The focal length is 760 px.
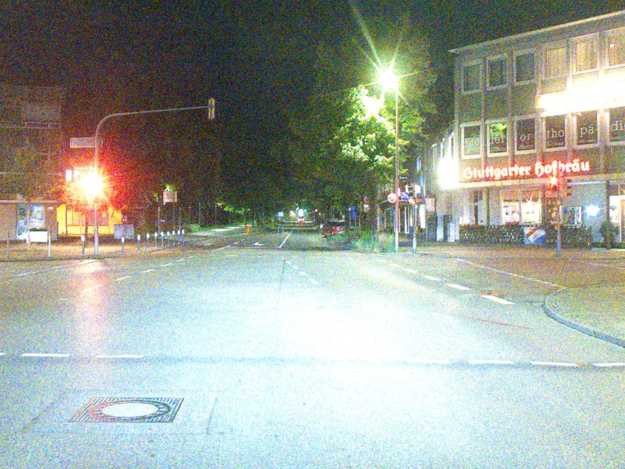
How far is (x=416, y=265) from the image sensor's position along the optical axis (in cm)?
2691

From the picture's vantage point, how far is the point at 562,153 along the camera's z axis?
120 ft

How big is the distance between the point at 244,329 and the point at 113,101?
51.4 m

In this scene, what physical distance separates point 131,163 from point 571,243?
32020 millimetres

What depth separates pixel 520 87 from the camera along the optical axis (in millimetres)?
38265

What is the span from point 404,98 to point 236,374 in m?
33.6

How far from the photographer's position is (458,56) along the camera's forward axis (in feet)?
134

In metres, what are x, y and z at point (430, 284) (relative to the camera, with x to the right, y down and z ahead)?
(2.91, 1.17, 18.77)

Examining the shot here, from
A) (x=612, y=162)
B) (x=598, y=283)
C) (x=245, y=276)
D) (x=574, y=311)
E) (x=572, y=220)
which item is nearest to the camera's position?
(x=574, y=311)

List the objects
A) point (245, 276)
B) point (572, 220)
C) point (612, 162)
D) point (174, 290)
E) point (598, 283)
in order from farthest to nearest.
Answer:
point (572, 220)
point (612, 162)
point (245, 276)
point (598, 283)
point (174, 290)

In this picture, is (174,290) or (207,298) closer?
(207,298)

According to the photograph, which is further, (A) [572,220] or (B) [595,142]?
(A) [572,220]

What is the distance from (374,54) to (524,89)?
8288 mm

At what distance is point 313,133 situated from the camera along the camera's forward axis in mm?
41979

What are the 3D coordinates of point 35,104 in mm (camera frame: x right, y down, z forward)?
(-19095, -8520, 51402)

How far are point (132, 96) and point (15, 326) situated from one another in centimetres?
4905

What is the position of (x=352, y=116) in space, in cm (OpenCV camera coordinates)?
(206, -586, 3941)

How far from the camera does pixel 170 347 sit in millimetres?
8958

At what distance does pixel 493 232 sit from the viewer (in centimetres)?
3945

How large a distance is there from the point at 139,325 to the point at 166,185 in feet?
163

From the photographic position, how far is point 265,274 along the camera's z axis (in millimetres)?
21605

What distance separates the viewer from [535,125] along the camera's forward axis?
3759 centimetres

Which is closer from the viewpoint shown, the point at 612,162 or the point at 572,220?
the point at 612,162
